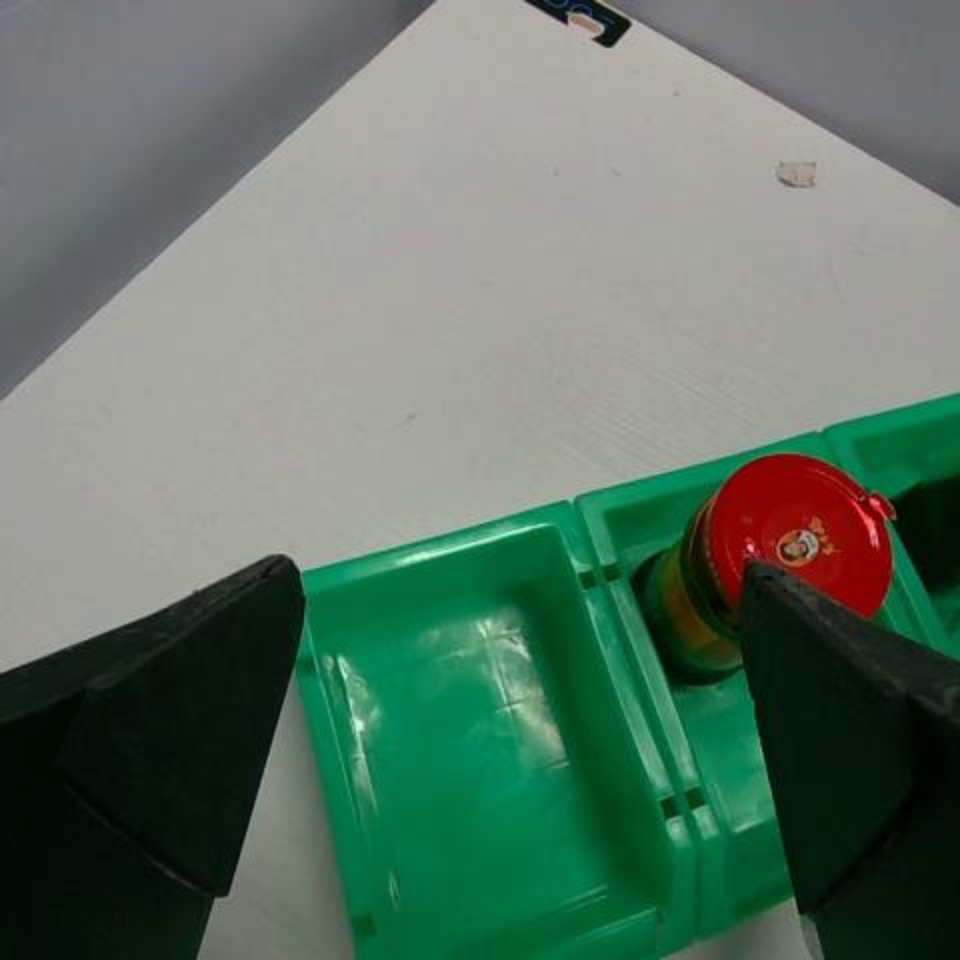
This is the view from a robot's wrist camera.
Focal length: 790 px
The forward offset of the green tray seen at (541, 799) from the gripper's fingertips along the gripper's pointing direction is 32 millimetres.
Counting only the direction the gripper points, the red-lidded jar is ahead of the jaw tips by 82 millimetres.
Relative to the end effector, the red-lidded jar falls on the right.
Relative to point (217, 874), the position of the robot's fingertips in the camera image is higher.
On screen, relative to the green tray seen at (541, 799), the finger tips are higher.
